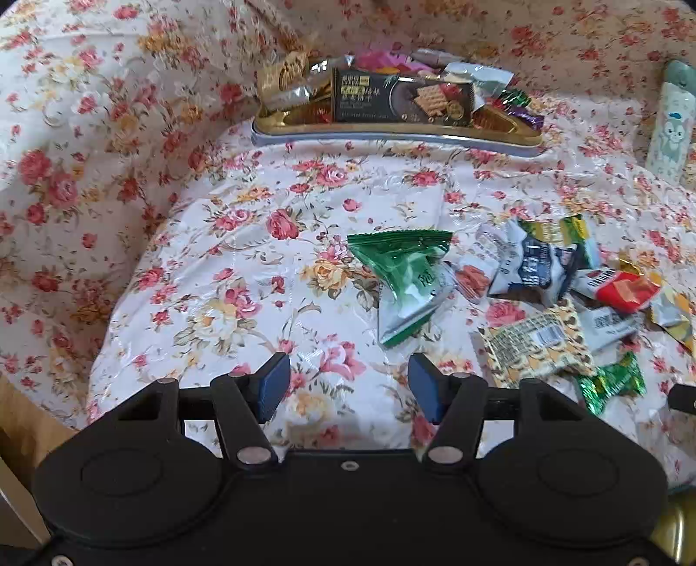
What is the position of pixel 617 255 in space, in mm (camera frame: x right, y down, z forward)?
(233, -25, 212)

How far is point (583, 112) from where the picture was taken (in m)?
0.345

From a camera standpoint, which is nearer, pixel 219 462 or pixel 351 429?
pixel 219 462

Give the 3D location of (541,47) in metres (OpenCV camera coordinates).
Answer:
(0.258, -0.321, 0.295)

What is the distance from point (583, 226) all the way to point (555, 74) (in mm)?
321

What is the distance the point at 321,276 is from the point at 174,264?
0.119 m

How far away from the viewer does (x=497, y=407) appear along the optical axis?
0.290 ft

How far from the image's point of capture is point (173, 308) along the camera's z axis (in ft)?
0.666

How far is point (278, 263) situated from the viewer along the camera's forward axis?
22.2 centimetres

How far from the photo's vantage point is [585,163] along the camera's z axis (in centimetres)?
27.8

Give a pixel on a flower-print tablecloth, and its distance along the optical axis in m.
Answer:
[244, 270], 0.220 m

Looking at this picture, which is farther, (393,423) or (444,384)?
(393,423)

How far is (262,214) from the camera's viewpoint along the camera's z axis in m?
0.251

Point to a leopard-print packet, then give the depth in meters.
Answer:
(540, 344), 0.159 meters

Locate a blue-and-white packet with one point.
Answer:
(537,270)

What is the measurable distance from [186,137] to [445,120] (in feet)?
0.868

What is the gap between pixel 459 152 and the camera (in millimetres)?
272

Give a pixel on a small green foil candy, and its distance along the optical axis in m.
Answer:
[611,383], 0.144 m

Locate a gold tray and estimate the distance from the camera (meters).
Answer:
(392, 131), 0.274 meters

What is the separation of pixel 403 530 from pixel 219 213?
0.267 meters

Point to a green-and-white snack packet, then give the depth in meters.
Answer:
(407, 283), 0.181 meters

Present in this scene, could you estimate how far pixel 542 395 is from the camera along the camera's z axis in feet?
0.264

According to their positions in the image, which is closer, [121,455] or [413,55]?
[121,455]
